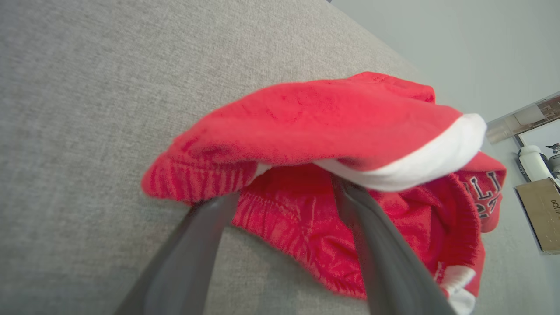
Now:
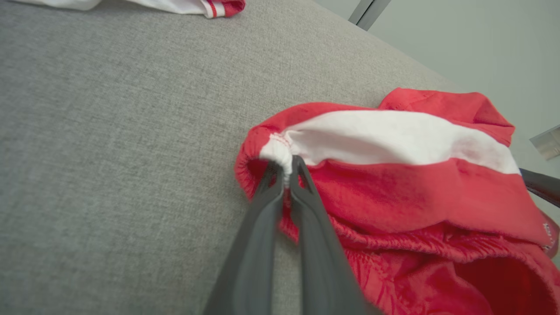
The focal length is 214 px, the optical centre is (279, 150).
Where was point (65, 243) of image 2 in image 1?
out of view
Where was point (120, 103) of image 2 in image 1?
out of view
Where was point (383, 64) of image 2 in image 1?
[322, 36]
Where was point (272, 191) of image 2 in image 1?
moved
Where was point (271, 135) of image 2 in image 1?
moved
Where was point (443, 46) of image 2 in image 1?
[411, 23]
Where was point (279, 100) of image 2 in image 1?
[120, 82]
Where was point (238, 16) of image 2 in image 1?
out of view
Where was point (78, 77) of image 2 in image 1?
out of view
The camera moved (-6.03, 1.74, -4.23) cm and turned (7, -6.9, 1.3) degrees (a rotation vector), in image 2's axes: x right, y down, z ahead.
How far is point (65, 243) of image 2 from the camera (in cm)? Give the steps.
In image 1: out of view, so can't triangulate
Depth ≈ 7.4 cm
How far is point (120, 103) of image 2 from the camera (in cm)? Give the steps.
In image 1: out of view, so can't triangulate
Depth ≈ 10.4 cm
